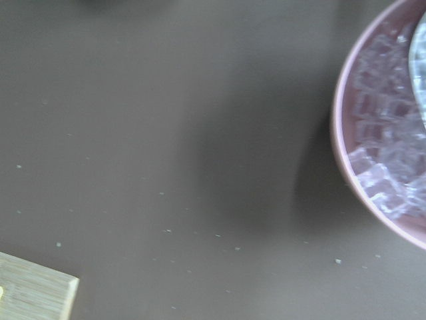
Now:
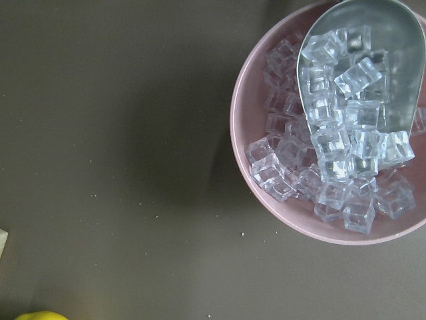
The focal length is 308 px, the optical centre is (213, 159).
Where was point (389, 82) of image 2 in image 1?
out of view
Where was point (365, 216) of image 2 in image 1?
out of view
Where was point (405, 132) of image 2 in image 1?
out of view
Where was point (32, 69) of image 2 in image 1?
[54, 93]
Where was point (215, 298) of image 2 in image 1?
out of view
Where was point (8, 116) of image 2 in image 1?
[31, 142]
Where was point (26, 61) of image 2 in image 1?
[47, 85]
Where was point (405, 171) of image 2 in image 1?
out of view
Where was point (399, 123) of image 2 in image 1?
out of view
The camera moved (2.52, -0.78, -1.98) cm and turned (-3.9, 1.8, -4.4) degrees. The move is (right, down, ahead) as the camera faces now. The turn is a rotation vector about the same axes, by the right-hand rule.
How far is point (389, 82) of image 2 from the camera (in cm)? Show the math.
Same point in image 1: out of view, so can't triangulate
Depth ≈ 25.6 cm
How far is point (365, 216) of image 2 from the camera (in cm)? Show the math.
Same point in image 1: out of view, so can't triangulate
Depth ≈ 25.4 cm
